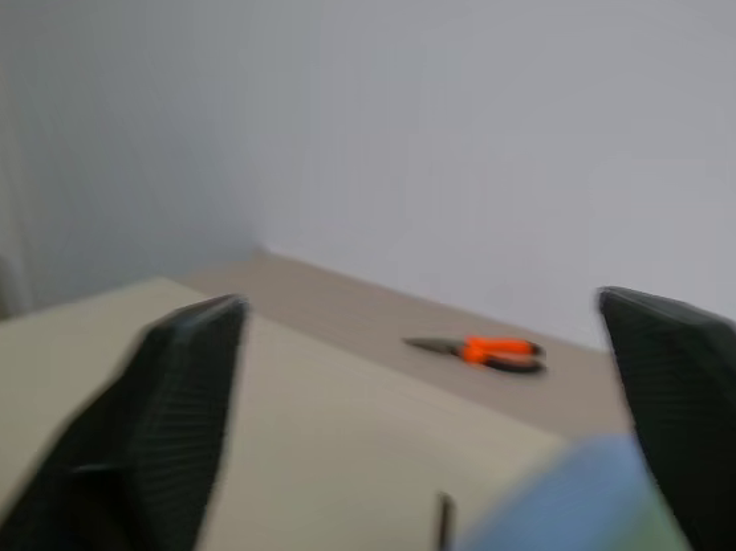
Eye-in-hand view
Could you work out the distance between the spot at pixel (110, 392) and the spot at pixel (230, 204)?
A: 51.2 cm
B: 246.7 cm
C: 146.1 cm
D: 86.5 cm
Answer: D
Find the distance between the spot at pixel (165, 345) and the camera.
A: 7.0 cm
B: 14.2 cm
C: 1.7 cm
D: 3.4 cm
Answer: A
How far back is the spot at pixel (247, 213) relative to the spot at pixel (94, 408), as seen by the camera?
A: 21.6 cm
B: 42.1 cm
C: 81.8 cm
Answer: C
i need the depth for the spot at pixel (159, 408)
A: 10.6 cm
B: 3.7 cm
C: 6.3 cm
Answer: C
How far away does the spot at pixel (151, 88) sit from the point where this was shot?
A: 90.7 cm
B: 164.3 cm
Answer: A
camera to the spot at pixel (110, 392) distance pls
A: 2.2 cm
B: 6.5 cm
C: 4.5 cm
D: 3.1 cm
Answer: B
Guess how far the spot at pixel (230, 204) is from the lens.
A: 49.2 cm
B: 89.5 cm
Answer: B
